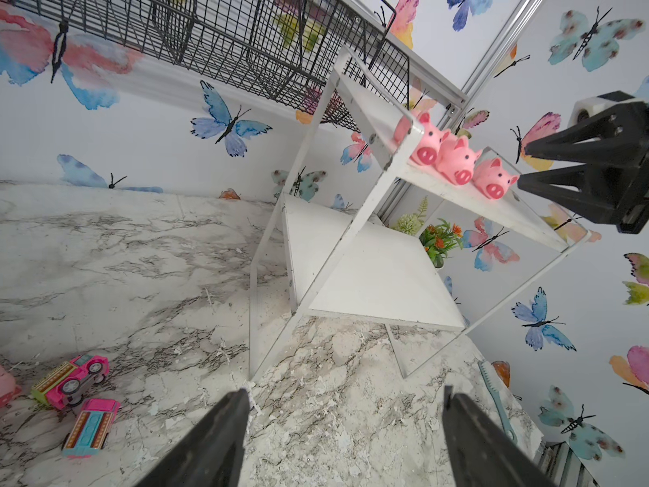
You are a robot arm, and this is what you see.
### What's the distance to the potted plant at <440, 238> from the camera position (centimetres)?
60.2

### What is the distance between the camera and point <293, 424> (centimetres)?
36.4

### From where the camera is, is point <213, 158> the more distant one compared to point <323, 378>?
Yes

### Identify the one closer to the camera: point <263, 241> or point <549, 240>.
point <549, 240>

